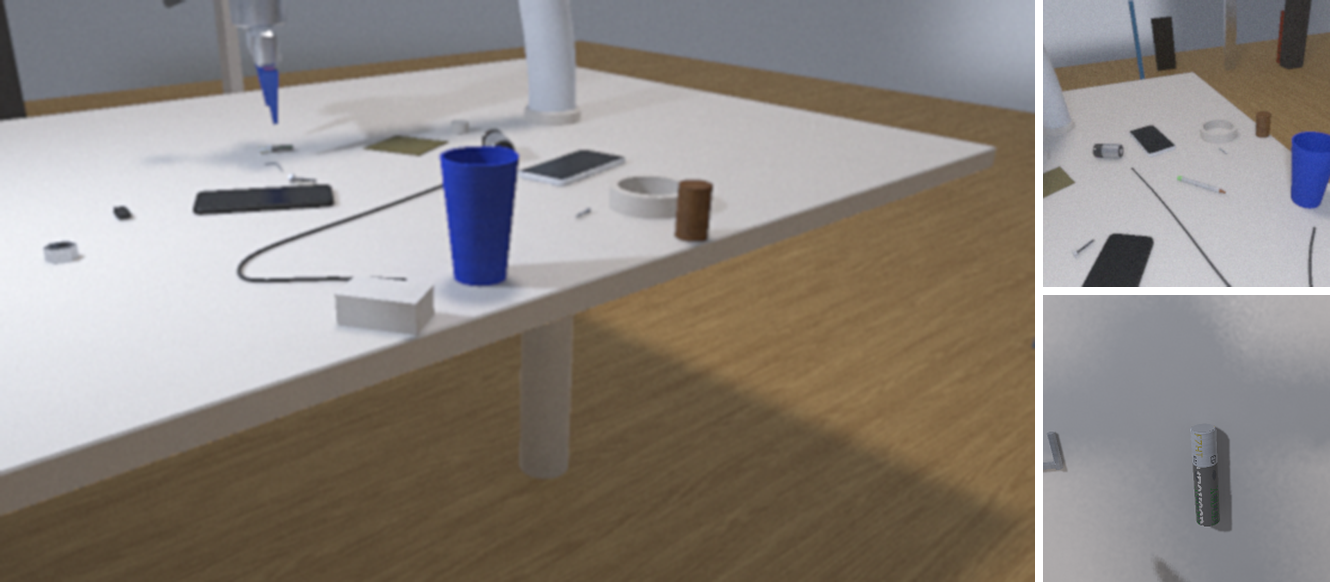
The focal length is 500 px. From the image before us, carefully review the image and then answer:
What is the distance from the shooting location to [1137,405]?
0.674 feet

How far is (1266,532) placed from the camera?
227 millimetres

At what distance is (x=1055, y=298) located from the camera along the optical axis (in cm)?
19.1

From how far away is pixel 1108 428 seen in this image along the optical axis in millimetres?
210

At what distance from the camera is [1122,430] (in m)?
0.210

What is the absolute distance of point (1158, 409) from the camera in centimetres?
20.6
